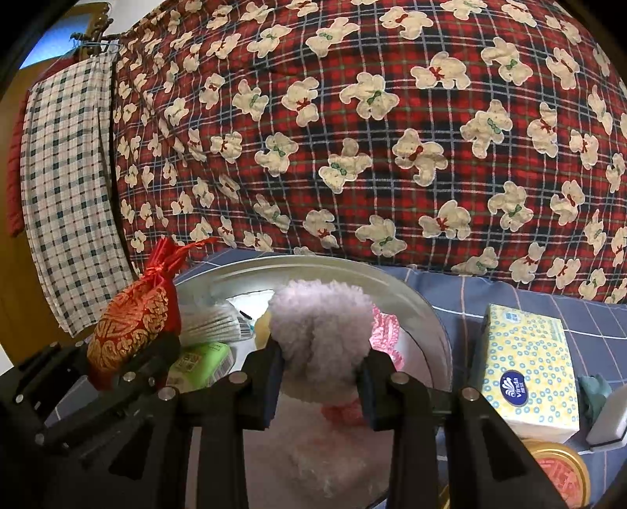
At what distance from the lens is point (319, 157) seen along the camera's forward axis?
1.044 ft

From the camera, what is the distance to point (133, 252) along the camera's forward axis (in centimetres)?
63.5

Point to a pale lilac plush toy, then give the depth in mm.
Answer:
[321,325], 94 mm

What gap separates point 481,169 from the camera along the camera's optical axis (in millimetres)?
236

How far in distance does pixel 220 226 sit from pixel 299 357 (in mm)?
484

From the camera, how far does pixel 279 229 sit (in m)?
0.434

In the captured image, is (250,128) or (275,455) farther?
(250,128)

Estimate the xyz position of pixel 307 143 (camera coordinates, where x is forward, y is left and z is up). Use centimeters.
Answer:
(31.3, 1.3, 18.1)

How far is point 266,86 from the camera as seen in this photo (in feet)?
0.944

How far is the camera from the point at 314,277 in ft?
0.930

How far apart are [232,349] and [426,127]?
342mm

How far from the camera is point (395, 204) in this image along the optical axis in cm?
31.0

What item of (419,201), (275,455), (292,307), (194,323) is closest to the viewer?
(292,307)

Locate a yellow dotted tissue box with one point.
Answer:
(529, 368)

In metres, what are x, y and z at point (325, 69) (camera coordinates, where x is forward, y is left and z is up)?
(0.245, -0.013, 0.276)

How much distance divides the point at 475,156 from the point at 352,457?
33.6 cm

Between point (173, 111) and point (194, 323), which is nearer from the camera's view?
point (194, 323)

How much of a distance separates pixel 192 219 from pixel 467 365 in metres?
0.617

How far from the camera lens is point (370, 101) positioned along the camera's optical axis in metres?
0.248
